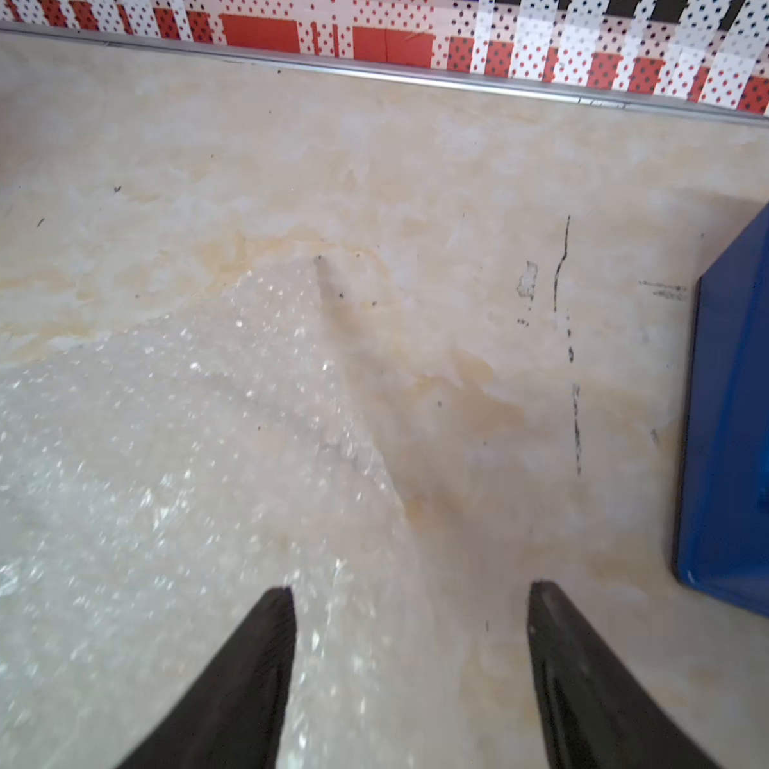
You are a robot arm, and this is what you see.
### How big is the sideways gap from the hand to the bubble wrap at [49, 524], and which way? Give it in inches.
Left 6.3 inches

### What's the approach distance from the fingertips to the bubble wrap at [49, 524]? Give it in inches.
Around 3.2 inches

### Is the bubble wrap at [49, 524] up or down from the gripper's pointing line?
Down

